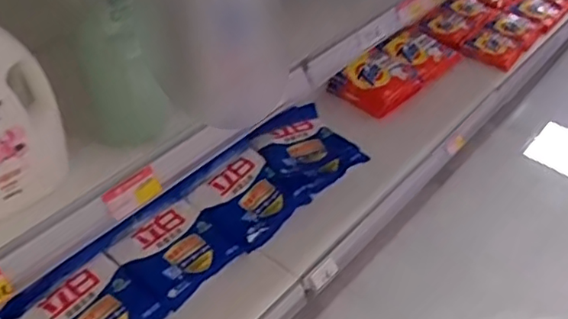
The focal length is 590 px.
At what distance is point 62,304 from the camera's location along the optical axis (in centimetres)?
107.9

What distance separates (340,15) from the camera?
1137 mm

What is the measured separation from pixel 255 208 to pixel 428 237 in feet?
1.732

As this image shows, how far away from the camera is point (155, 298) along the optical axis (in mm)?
1098

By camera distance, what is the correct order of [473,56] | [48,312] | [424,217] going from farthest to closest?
[473,56] > [424,217] > [48,312]

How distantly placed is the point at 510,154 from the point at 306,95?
64.5 cm

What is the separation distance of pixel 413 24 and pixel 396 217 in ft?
1.926

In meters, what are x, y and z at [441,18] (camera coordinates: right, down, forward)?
(0.477, -0.426, 1.794)

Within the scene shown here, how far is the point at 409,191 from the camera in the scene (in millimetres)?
1524

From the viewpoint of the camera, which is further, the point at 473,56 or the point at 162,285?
the point at 473,56

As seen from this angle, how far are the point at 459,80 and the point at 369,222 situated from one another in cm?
50.6

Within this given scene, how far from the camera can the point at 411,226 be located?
1.530 m

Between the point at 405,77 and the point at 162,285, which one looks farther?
the point at 405,77

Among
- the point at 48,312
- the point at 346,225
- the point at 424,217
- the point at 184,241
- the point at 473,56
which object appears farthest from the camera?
the point at 473,56

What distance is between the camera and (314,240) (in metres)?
1.311

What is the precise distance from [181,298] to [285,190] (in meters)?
0.343

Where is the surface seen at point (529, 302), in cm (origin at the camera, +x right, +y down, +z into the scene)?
(72.9, 42.5, 176.2)

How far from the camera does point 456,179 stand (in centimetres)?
157.9

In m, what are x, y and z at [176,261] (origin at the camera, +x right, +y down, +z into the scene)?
(-0.209, 0.199, 1.158)

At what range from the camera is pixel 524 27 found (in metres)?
1.846

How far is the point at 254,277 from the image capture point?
1.197 meters

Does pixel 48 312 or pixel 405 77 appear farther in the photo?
pixel 405 77

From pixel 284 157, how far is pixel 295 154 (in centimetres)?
2.8
